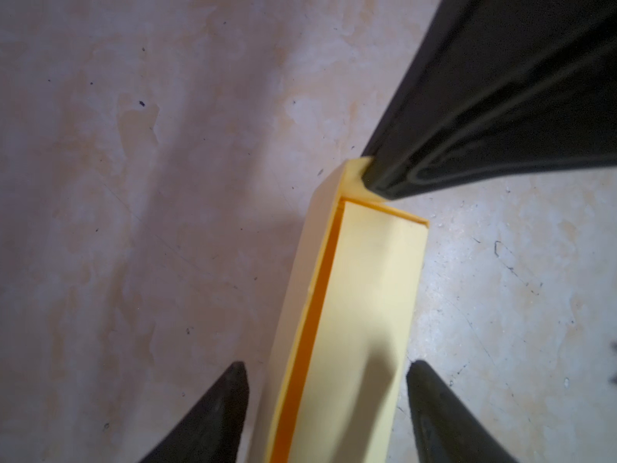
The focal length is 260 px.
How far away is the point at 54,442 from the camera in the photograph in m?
0.191

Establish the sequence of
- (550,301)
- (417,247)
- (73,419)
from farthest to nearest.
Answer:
1. (550,301)
2. (73,419)
3. (417,247)

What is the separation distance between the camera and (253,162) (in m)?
0.209

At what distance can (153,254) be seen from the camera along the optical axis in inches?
7.93

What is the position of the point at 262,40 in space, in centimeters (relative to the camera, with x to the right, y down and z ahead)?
(-3.7, -14.7, 21.6)

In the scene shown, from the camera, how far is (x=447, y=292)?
20.9cm

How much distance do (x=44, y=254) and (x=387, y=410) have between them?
0.791ft

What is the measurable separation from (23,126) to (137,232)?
0.347 feet

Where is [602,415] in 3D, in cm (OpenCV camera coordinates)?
(25.7, 15.0, 20.8)

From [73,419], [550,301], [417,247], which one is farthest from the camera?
[550,301]

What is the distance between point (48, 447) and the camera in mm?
190

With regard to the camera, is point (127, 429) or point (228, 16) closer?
point (127, 429)

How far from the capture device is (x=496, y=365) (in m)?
0.207

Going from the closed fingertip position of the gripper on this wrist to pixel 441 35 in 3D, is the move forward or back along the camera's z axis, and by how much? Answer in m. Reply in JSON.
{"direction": "back", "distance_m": 0.045}

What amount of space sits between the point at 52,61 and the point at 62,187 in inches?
3.48

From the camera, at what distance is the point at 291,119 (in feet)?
0.698

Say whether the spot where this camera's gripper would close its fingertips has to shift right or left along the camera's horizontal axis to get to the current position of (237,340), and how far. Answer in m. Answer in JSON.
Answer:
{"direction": "left", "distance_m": 0.059}

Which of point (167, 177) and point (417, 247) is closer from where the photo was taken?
point (417, 247)

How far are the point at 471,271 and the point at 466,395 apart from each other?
0.309 feet

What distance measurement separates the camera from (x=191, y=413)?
72mm

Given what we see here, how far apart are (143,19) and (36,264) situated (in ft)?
0.611

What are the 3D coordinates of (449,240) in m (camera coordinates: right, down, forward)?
(0.120, 0.008, 0.212)

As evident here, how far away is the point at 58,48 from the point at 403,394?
14.16 inches

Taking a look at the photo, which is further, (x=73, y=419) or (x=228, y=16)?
(x=228, y=16)

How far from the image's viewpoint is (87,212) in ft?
0.661

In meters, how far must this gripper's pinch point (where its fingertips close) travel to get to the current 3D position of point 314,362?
0.007

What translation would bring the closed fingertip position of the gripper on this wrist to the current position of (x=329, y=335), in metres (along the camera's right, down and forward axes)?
(0.001, -0.013, 0.004)
